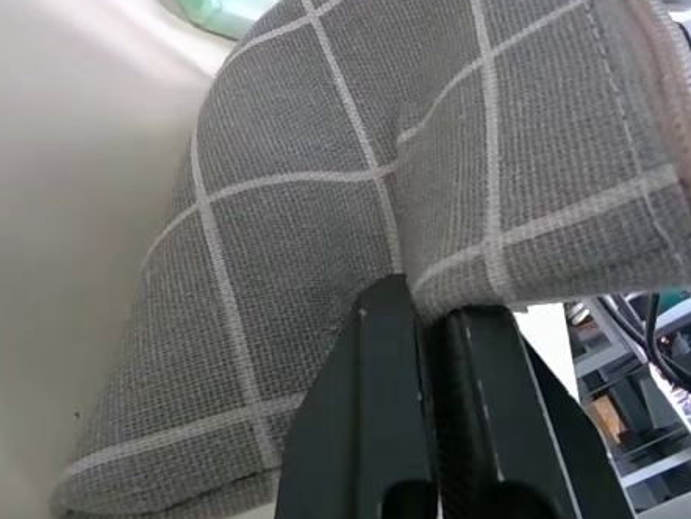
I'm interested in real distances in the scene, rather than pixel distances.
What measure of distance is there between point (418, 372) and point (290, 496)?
0.059 ft

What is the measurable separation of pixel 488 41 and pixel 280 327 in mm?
58

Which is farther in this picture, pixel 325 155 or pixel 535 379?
pixel 325 155

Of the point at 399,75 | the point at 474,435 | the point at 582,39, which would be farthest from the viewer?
the point at 399,75

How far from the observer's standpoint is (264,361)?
97 millimetres

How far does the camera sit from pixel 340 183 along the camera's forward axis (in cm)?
11.4

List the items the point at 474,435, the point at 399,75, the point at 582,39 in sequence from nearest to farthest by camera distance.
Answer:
the point at 474,435
the point at 582,39
the point at 399,75

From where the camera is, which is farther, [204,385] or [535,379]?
[204,385]

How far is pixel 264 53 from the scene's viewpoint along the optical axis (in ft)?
0.454

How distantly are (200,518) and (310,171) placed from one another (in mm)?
62

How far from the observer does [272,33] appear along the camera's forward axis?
0.462ft

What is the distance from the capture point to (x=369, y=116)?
12.0 cm

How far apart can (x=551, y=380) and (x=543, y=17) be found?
58mm

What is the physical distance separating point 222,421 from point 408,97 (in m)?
0.068

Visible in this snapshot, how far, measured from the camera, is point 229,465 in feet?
0.296

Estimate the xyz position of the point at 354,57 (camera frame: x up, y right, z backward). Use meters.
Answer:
(0.042, 0.001, -0.127)

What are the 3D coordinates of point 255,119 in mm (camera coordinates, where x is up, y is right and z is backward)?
(29, -19, -127)

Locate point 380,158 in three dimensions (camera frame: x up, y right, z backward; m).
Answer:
(0.019, 0.006, -0.115)

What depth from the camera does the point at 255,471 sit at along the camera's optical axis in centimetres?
8.9

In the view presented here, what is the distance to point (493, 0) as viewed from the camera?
0.104 m

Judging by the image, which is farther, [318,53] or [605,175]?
[318,53]

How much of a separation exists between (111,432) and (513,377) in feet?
0.216

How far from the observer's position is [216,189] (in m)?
0.117
